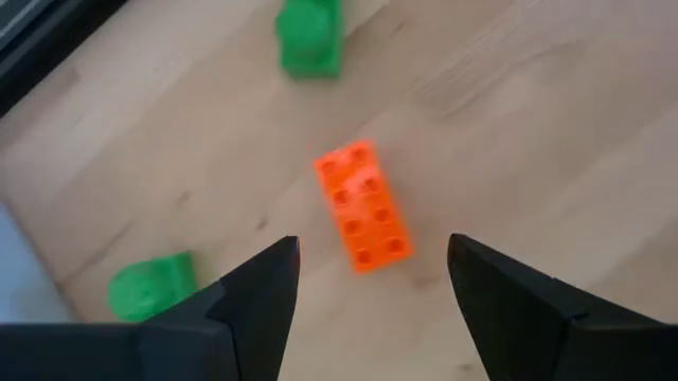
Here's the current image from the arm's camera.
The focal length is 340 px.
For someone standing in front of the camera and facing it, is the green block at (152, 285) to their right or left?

Right.

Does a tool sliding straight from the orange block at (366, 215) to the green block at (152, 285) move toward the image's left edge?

Yes.

